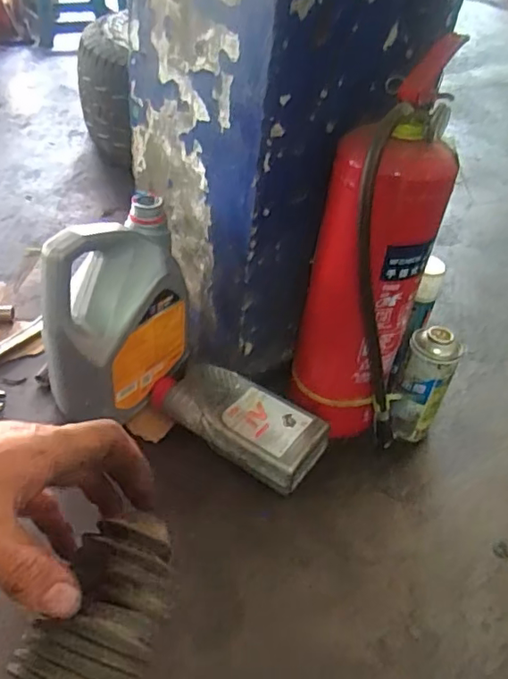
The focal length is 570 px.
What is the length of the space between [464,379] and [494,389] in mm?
47

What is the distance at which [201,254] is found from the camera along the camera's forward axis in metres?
0.778

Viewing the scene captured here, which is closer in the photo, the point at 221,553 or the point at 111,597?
the point at 111,597

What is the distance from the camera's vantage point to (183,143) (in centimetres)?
71.4

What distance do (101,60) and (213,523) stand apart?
1.038 meters

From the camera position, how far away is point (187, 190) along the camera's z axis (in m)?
0.749

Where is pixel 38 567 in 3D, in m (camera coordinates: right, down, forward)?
(-0.101, 0.107, 0.265)

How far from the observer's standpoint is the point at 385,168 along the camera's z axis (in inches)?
21.49

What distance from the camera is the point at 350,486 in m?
0.738

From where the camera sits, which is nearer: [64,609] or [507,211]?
[64,609]

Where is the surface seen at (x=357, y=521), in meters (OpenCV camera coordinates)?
(0.125, 0.220, 0.699)

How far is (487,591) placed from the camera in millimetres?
652

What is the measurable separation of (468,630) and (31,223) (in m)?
1.046

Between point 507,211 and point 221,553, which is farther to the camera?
point 507,211

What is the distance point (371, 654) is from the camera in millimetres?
592

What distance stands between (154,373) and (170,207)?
0.233 m

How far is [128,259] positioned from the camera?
0.663 m

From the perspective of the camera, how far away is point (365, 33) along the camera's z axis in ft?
1.882

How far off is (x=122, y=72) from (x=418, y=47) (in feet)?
2.586

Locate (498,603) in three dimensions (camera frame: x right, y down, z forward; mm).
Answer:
(270, 291, 643)

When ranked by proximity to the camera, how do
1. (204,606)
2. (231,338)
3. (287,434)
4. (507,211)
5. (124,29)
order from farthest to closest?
(507,211)
(124,29)
(231,338)
(287,434)
(204,606)

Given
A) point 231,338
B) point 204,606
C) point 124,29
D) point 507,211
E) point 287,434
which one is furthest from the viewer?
point 507,211

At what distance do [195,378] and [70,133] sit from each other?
40.56 inches
